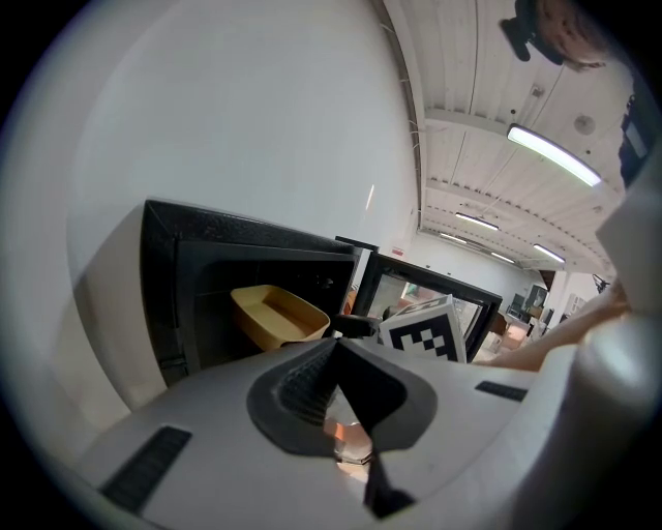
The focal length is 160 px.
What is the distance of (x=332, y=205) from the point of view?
2.712 ft

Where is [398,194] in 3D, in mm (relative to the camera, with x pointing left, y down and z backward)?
(-892, -954, -1951)

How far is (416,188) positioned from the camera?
3.085 m

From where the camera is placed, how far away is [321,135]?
55.8 cm

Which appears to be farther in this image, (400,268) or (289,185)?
(289,185)

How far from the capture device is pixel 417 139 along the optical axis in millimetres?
1757

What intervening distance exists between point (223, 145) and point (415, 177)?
331.8 centimetres

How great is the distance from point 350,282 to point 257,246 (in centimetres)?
27.9

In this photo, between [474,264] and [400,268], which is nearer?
[400,268]

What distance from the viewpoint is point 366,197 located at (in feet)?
3.776

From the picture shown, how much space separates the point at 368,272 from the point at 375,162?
112.4cm

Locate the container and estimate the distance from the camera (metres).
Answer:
[277,314], 0.293 metres

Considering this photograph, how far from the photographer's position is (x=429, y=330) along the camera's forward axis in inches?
4.35

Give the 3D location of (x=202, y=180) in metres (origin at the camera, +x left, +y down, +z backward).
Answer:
(0.334, -0.211, -0.299)

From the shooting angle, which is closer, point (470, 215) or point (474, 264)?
point (470, 215)

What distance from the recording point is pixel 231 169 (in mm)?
350

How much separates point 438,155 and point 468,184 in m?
1.070

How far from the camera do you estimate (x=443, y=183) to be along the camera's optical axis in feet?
9.227
